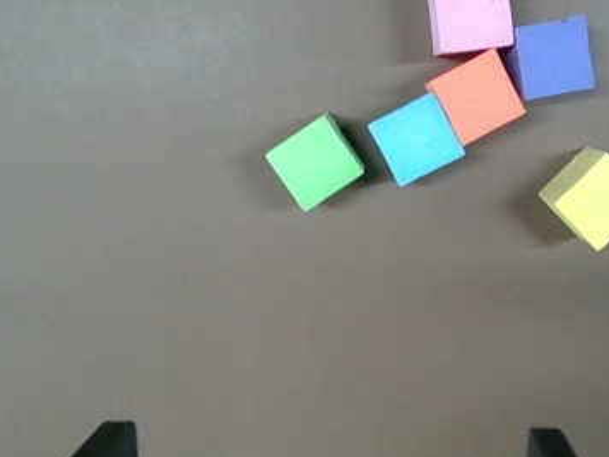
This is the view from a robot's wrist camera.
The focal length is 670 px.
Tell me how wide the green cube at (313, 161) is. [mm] 62
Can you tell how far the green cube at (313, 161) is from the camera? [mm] 554
